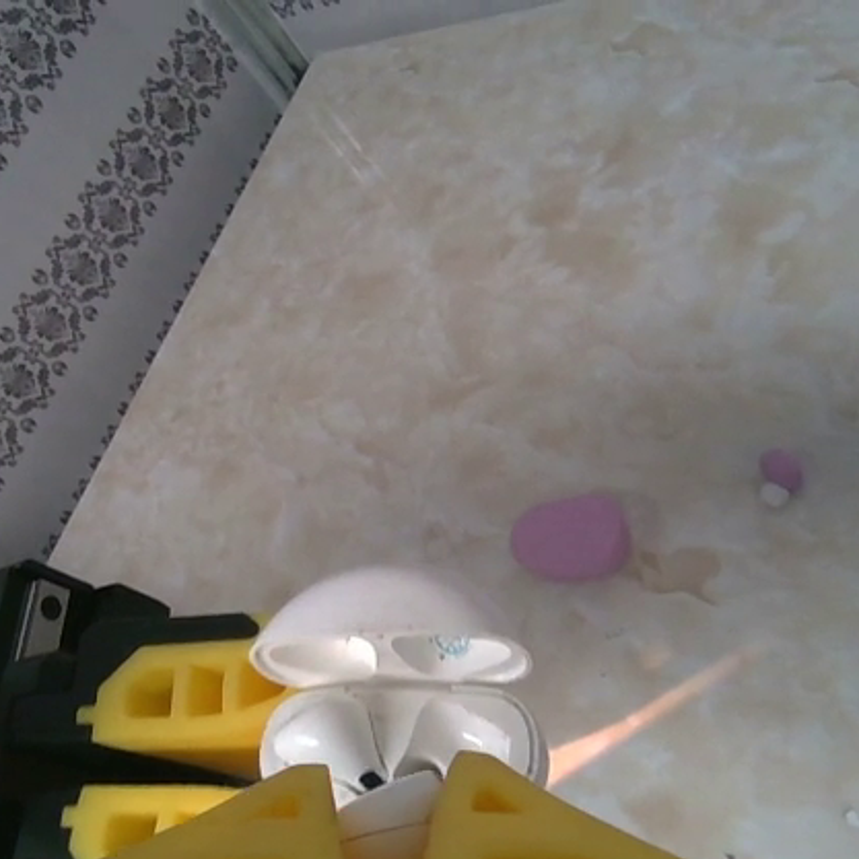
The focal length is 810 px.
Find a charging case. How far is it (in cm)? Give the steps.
Location: (396, 658)
Endpoints: (296, 692), (529, 668)
Size in the image = sqrt((529 - 296)**2 + (692 - 668)**2) = 234 px
Physical size ~ 4.1 cm
Depth = focal length * physical size / size in the image = 810 * 4.1 / 234 = 14.2 cm
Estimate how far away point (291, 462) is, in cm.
58.4
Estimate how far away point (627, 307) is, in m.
0.480
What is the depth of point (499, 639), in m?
0.127
